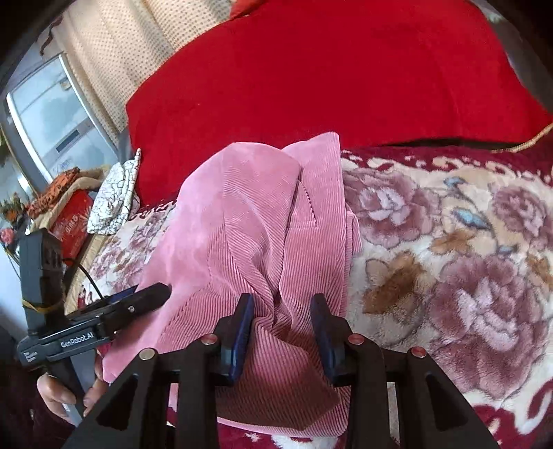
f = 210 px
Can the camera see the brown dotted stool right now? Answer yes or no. no
Any floral blanket in view? Answer yes or no. yes
Find a pink corduroy garment. Give the pixel, then the depth in centimeters. Write 'missing' for anything that's not in the picture. (249, 214), 15 cm
How far into the scene is the red cushion at (328, 76), counting from the camera? A rough figure will do. Write 'missing' for anything that's not in the picture. approximately 33 cm
